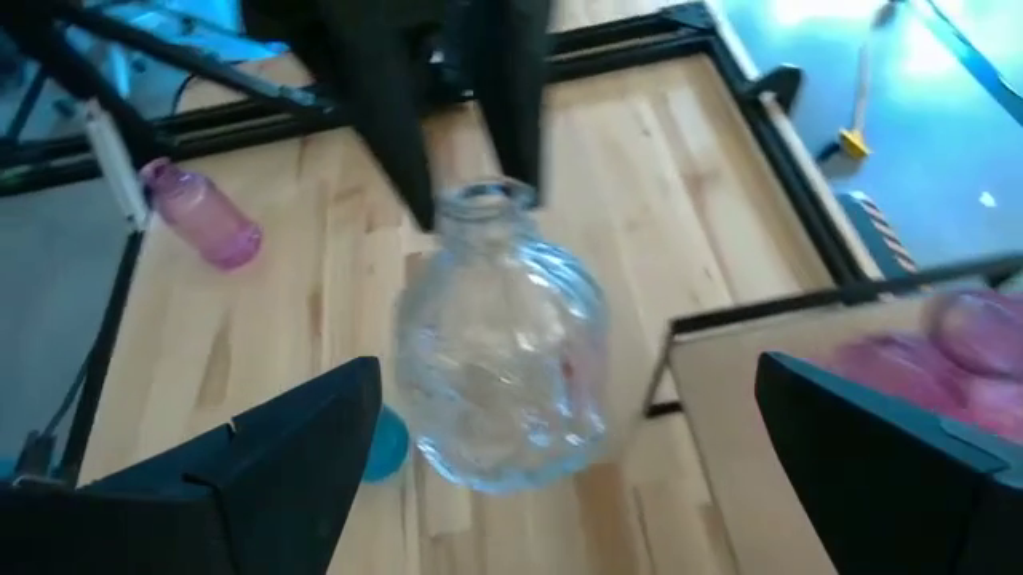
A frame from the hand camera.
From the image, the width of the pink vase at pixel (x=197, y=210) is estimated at 6 cm.
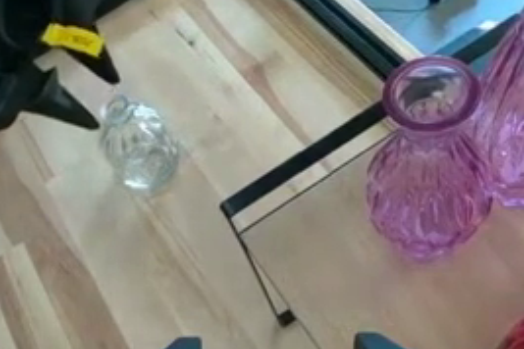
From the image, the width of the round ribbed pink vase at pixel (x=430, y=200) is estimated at 5 cm.
